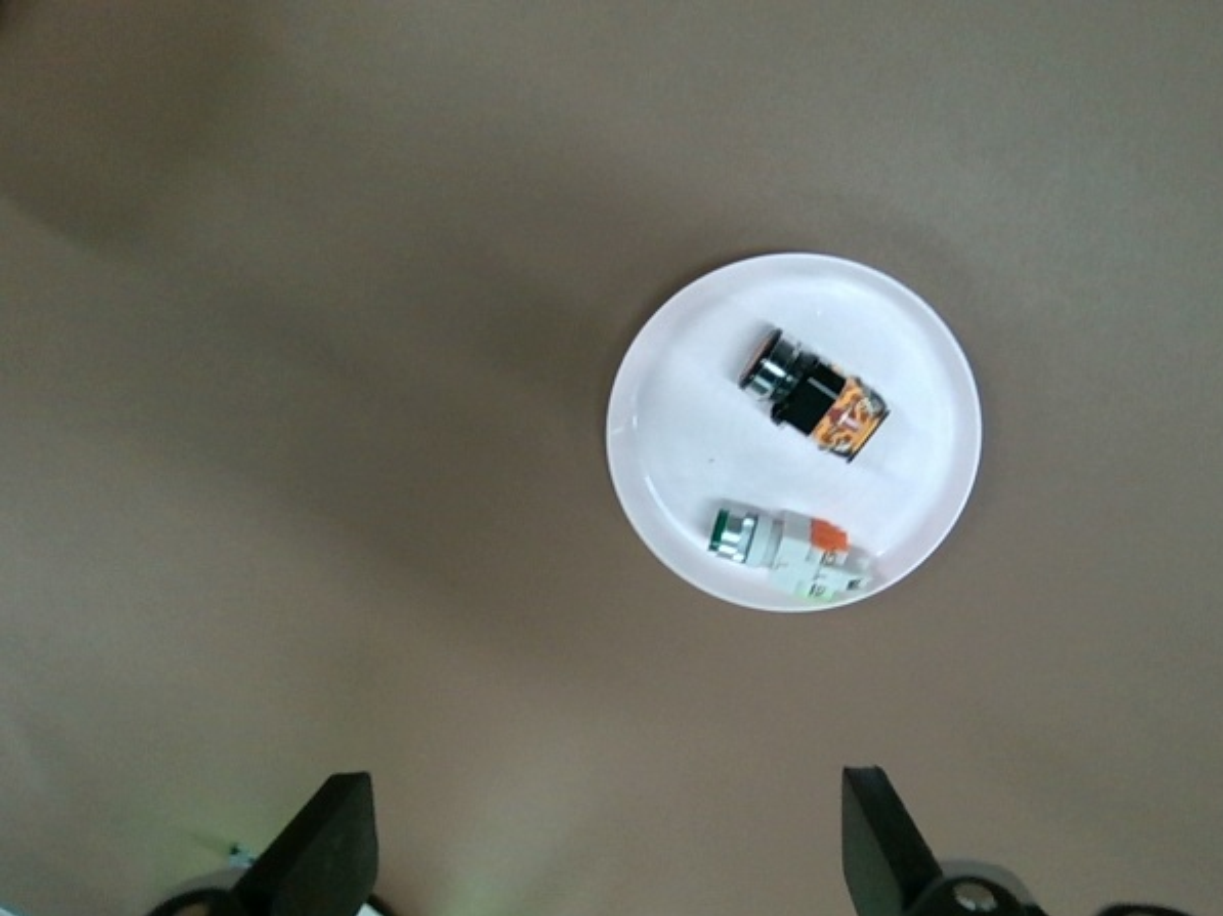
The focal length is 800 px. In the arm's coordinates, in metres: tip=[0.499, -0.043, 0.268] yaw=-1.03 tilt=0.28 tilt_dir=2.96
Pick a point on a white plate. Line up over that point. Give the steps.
White plate: pixel (693, 445)
Going straight down, the gripper lands at: (729, 445)
Gap right in the picture: about -0.019 m
Gap up in the picture: about -0.001 m
Picture right, in the arm's axes = (cos(yaw), sin(yaw)) = (cos(-1.03), sin(-1.03)) = (0.515, -0.857)
Picture up, in the arm's axes = (-sin(yaw), cos(yaw)) = (0.857, 0.515)
Move = gap right * picture right + gap up * picture up = -0.019 * (0.515, -0.857) + (-0.001) * (0.857, 0.515) = (-0.011, 0.016) m
Target = tip + move = (0.499, -0.043) + (-0.011, 0.016) = (0.488, -0.027) m
Length of the move = sqrt((-0.011)^2 + 0.016^2) = 0.019 m
Lined up before the move (within 0.02 m)? 0.019 < 0.02, so yes
